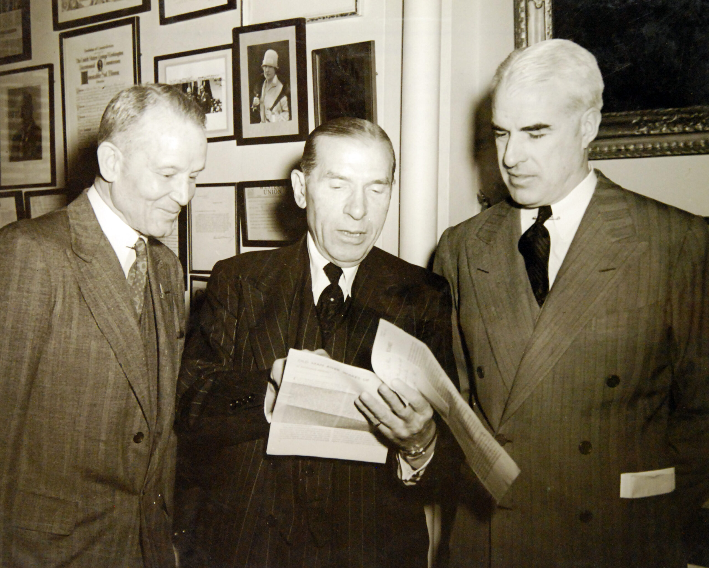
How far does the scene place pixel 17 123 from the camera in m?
3.12

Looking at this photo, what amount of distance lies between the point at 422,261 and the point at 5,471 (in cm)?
155

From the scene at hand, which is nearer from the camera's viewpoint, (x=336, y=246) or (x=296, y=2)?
(x=336, y=246)

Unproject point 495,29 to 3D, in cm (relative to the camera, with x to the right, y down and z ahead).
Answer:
(58, -104, 198)

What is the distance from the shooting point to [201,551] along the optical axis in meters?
1.55

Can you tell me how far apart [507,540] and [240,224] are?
1.85 m

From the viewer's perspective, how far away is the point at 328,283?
60.3 inches

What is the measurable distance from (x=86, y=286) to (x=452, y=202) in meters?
1.44

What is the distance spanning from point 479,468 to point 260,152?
1849 mm

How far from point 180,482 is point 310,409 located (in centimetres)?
87

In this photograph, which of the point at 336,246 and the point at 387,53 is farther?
the point at 387,53

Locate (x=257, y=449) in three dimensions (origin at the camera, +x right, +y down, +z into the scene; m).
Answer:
(-0.29, 0.50, 1.46)

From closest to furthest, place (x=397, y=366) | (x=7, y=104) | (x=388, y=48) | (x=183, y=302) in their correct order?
(x=397, y=366)
(x=183, y=302)
(x=388, y=48)
(x=7, y=104)

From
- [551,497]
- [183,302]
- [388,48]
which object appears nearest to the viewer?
[551,497]

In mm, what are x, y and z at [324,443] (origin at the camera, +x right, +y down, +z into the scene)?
(-80, 423, 1293)

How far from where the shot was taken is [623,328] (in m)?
1.36

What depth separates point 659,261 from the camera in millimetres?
1359

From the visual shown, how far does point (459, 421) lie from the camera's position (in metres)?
1.20

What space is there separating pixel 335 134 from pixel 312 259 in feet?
1.28

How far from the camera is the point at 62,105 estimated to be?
2980 millimetres

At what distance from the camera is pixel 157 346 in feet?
5.20

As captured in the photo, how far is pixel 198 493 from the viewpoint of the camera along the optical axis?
1.79 m

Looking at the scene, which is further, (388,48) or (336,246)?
(388,48)
